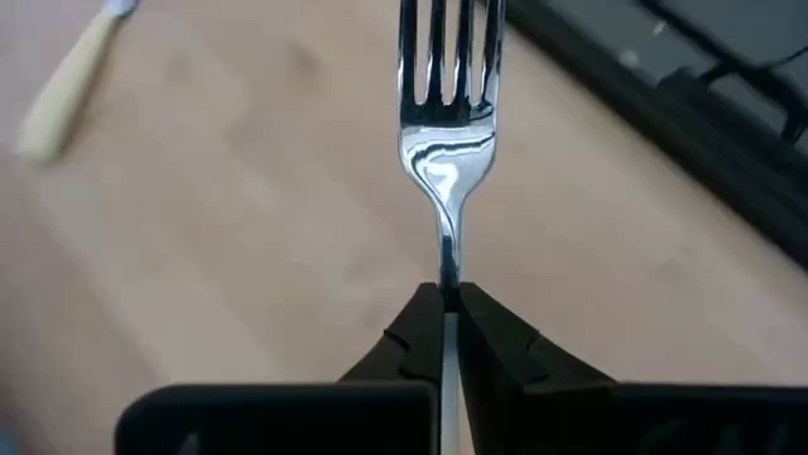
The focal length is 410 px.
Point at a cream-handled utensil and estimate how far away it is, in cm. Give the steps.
Position in the image: (62, 92)
Endpoints: (58, 67), (96, 86)
Size in pixels = √((96 - 58)² + (86 - 67)²) = 42 px
Physical size ≈ 2.7 cm
Depth = focal length · physical size / size in pixels = 410 · 2.7 / 42 = 26.4 cm
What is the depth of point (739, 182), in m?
0.23
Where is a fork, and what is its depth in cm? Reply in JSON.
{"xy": [445, 114], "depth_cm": 10.0}
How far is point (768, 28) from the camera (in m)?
0.27
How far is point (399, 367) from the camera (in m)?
0.06
